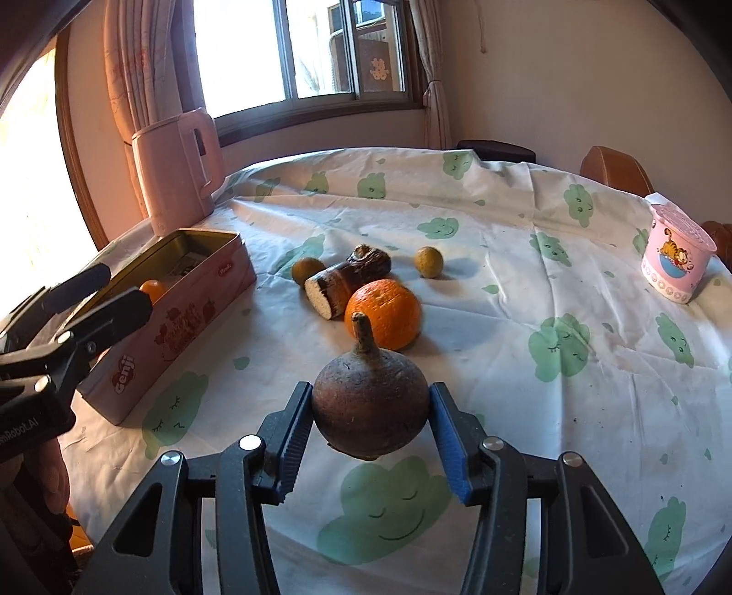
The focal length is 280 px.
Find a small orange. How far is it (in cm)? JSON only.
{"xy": [153, 288], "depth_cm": 21.6}
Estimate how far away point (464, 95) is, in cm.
173.7
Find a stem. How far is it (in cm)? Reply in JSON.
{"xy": [362, 325], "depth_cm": 10.4}
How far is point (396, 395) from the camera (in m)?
0.096
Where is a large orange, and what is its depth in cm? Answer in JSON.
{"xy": [392, 308], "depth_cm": 15.7}
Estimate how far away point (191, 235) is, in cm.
28.0
